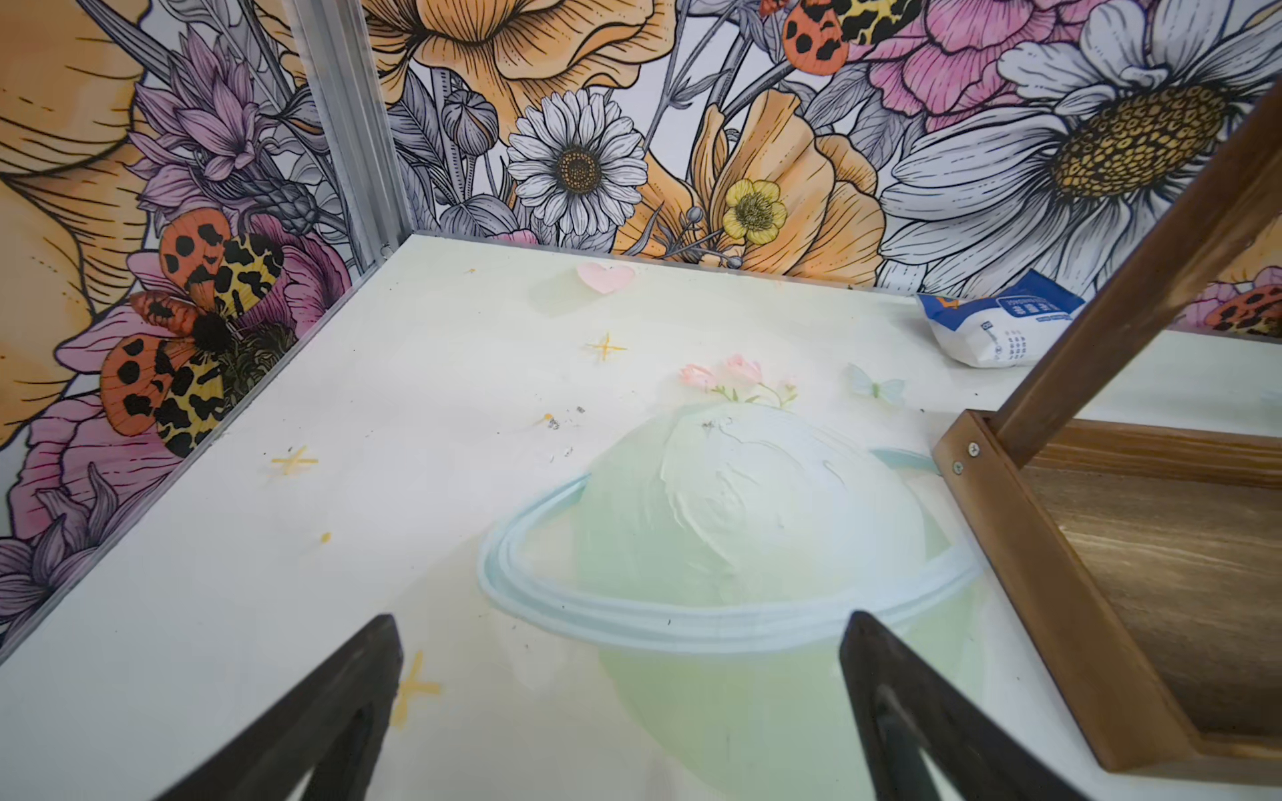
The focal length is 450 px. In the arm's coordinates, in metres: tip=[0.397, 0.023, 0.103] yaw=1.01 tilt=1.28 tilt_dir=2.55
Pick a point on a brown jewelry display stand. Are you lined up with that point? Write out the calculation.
Brown jewelry display stand: pixel (1128, 521)
Spot straight below the gripper: (606, 747)
Offset right in the image ≈ 0.288 m
Offset up in the image ≈ 0.097 m
Image right, in the arm's axes = (cos(yaw), sin(yaw)) = (cos(1.01), sin(1.01)) = (0.532, 0.847)
Image up, in the arm's axes = (-sin(yaw), cos(yaw)) = (-0.847, 0.532)
Move = offset right * image right + offset up * image up = 0.288 * (0.532, 0.847) + 0.097 * (-0.847, 0.532) = (0.071, 0.296) m
Target = tip + move = (0.397, 0.023) + (0.071, 0.296) = (0.468, 0.319) m
Distance to move = sqrt(0.071^2 + 0.296^2) = 0.304 m
Lined up (within 0.02 m)? 0.304 >= 0.02, so no
